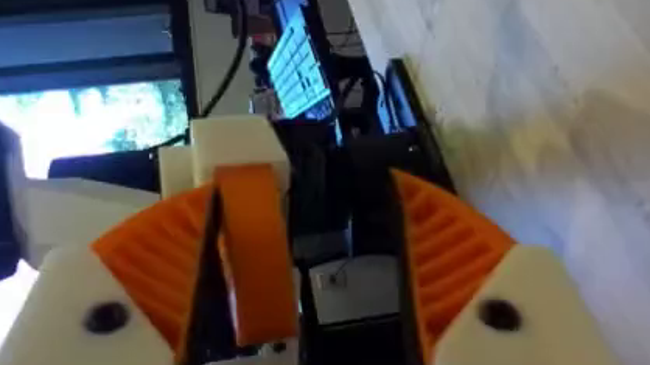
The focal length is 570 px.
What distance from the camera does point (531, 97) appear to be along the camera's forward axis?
0.307 metres

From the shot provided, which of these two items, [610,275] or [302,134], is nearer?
[610,275]

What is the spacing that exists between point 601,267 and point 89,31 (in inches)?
138.16

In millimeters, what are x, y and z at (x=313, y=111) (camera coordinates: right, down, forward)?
(-19, -112, 885)

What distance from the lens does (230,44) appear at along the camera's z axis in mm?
3268

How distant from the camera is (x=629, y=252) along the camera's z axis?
0.251 meters

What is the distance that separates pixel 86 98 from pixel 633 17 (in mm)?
3251

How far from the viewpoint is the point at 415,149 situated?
444mm

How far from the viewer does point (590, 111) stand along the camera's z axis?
26.2 centimetres

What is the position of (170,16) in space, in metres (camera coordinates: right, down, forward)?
(-0.950, -1.023, 3.404)

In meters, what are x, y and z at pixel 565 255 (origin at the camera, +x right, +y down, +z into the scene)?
(0.121, 0.037, 0.297)

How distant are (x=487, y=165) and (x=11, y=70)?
3336 millimetres

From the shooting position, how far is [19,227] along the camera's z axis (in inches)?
12.00

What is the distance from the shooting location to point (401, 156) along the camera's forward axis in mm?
438

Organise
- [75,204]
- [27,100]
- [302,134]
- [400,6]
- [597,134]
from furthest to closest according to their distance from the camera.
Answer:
[27,100] → [400,6] → [302,134] → [75,204] → [597,134]

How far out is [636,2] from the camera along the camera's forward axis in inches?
8.91

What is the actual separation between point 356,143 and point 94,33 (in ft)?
10.791

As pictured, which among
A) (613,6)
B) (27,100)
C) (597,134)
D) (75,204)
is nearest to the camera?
(613,6)

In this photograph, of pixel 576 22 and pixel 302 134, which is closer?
pixel 576 22

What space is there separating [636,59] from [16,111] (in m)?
3.367

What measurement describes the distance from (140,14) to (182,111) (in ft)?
2.456

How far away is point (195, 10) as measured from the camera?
3.322 metres

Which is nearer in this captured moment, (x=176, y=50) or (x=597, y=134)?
(x=597, y=134)
